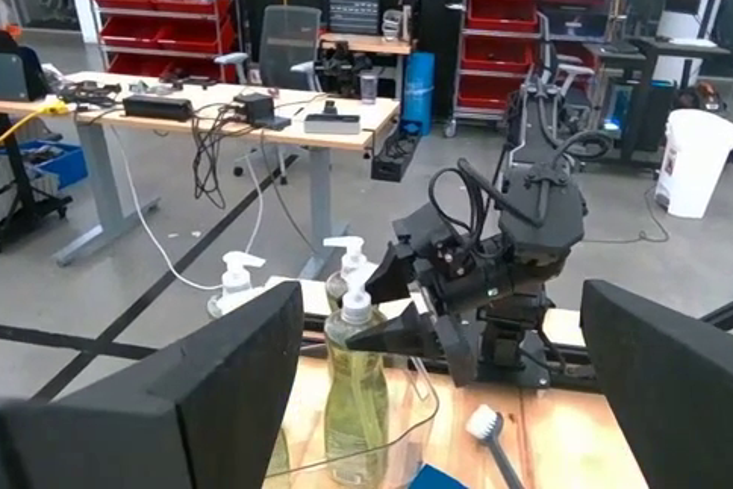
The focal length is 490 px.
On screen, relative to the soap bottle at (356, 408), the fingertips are higher.
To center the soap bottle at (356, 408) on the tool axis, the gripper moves 5.6 cm left and 28.3 cm down.
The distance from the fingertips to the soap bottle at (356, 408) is 41.3 cm.
